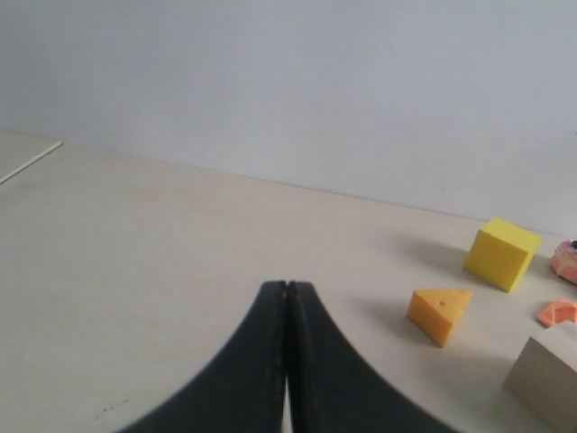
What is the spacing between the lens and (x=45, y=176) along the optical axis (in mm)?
604

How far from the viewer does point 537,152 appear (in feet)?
2.17

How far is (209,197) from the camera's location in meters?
0.63

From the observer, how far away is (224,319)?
0.42 m

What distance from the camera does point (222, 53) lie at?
0.63 metres

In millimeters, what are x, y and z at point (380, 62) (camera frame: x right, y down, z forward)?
(130, -185, 615)

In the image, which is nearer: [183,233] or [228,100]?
[183,233]

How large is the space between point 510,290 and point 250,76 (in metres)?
0.44

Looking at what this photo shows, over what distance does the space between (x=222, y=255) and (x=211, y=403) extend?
0.45m

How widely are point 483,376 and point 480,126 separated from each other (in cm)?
36.9

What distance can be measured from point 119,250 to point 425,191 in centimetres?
46.2

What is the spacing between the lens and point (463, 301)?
0.45 metres

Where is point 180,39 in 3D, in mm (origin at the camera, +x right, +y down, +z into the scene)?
(-148, -219, 621)

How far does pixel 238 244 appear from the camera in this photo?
0.54 metres

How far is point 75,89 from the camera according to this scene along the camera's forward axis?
66.7 centimetres

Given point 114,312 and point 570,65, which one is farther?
point 570,65

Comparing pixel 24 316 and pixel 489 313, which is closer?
pixel 24 316

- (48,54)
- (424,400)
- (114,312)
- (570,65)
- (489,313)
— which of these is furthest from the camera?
(48,54)

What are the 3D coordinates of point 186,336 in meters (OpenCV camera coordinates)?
(-0.089, 0.124, 0.393)

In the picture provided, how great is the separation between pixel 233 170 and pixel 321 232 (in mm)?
197

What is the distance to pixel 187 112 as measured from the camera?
26.38 inches

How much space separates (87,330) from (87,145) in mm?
408

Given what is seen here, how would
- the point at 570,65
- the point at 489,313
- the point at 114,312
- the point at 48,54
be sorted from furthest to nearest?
the point at 48,54 → the point at 570,65 → the point at 489,313 → the point at 114,312
